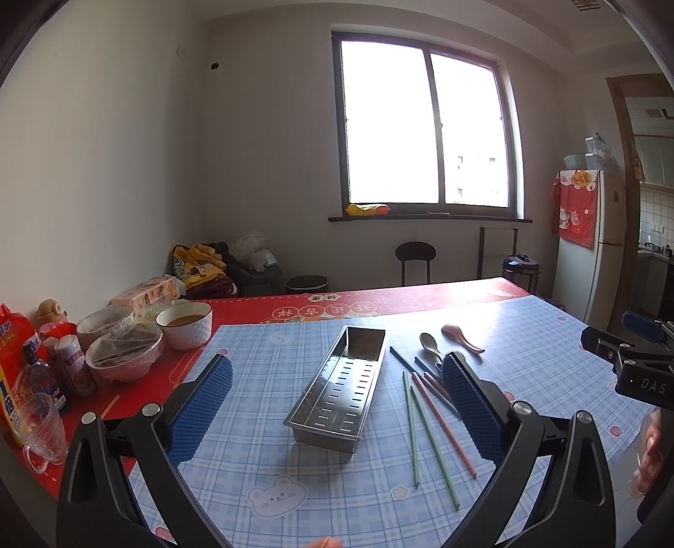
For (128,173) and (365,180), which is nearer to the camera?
(128,173)

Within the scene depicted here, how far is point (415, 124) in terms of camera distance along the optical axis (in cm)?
148.9

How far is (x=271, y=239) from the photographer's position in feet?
4.909

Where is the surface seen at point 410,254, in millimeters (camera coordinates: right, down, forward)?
(452, -157, 1502)

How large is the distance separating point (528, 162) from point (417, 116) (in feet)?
3.189

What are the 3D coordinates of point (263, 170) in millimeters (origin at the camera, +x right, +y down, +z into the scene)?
(-420, -650, 1391)

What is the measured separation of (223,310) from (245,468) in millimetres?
571

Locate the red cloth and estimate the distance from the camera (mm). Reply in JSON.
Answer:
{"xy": [379, 299], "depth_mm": 775}

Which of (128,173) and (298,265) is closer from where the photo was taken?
(128,173)

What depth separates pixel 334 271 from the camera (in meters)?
1.576

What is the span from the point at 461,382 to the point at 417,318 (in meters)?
0.577

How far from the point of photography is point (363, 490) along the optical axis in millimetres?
218

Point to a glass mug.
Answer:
(40,426)

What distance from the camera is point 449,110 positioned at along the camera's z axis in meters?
1.469

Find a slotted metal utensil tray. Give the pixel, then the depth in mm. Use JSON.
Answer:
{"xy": [337, 386], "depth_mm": 408}

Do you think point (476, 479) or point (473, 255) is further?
point (473, 255)

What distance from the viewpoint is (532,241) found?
1616mm

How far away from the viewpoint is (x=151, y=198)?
34.16 inches

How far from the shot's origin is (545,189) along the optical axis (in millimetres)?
1498

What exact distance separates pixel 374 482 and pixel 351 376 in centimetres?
21.6
